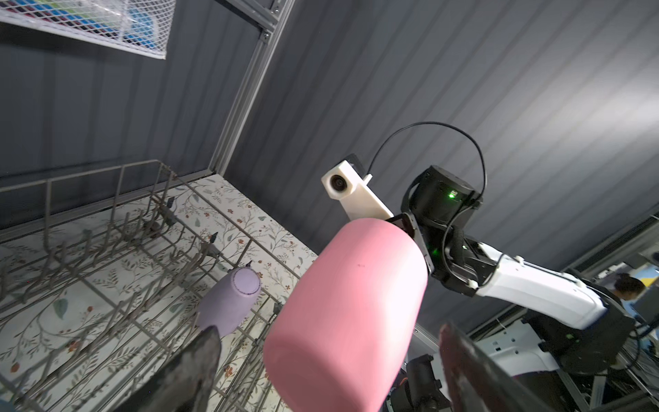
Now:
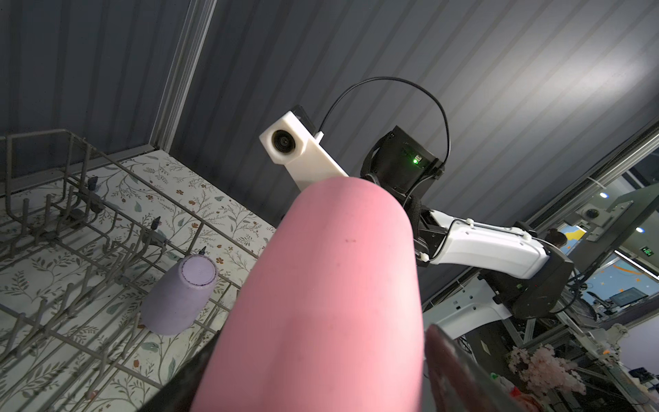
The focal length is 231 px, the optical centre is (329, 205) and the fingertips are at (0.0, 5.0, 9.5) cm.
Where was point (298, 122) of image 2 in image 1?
[350, 169]
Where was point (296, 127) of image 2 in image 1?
[348, 174]
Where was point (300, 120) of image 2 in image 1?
[353, 166]
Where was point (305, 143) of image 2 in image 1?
[355, 185]
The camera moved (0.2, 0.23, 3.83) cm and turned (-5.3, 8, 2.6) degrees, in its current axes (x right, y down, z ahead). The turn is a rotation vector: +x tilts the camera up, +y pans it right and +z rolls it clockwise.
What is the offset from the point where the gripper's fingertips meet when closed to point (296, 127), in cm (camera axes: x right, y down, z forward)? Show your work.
Match in image 1: (348, 174)
Lens distortion: small, but non-square pixels can throw off triangulation
Depth by eye ≈ 18.9 cm
Right of the camera ≈ -2.7 cm
Down from the camera ≈ -6.0 cm
From the fingertips = (right, down, depth) − fingertips = (-2.7, -6.0, 18.9) − (0.0, 5.0, 9.5) = (-2.7, -11.0, 9.4) cm
Between the fingers? no
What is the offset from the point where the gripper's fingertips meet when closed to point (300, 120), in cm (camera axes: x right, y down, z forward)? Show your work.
Match in image 1: (353, 166)
Lens distortion: small, but non-square pixels can throw off triangulation
Depth by eye ≈ 20.5 cm
Right of the camera ≈ -2.5 cm
Down from the camera ≈ -7.1 cm
From the fingertips = (right, down, depth) − fingertips = (-2.5, -7.1, 20.5) − (0.0, 5.0, 9.5) = (-2.5, -12.1, 11.0) cm
Between the fingers? no
